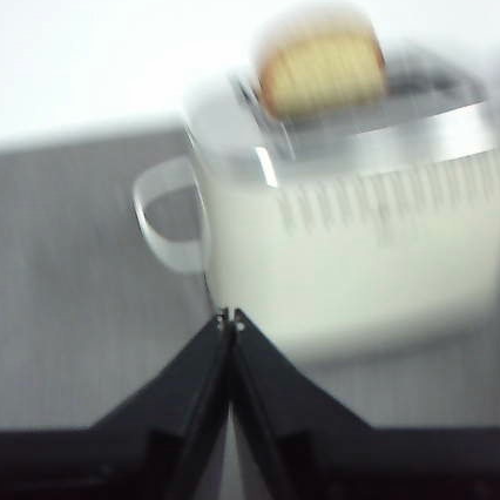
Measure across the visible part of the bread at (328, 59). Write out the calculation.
Physical span ≈ 9.6 cm
Edge pixels: (258, 74), (379, 49)
Apparent span = √((379 − 258)² + (74 − 49)²) = 124 px
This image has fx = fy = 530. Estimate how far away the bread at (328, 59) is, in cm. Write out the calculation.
Depth = focal length × physical span / apparent span = 530 × 9.6 / 124 = 41.0 cm
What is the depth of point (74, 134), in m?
0.823
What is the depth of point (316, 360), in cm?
44.2
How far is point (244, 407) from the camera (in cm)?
10.0
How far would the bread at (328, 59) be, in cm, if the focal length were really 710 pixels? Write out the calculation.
Depth = focal length × physical span / apparent span = 710 × 9.6 / 124 = 55.0 cm
